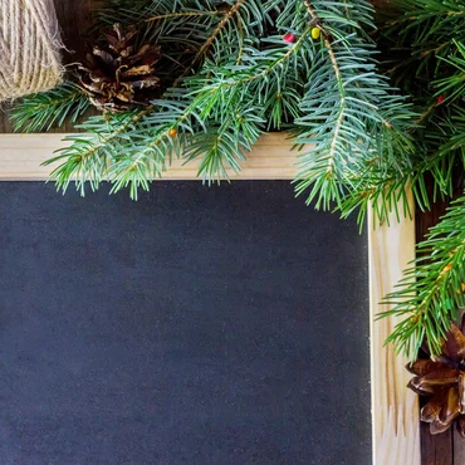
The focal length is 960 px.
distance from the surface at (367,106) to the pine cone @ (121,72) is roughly 10.6 cm
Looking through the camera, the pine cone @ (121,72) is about 42.0 cm away.
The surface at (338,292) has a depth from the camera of 46.0 cm.
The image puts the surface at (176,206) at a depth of 46.2 cm.
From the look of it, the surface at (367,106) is 40.6 cm from the camera.
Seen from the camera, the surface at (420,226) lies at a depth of 46.7 cm.
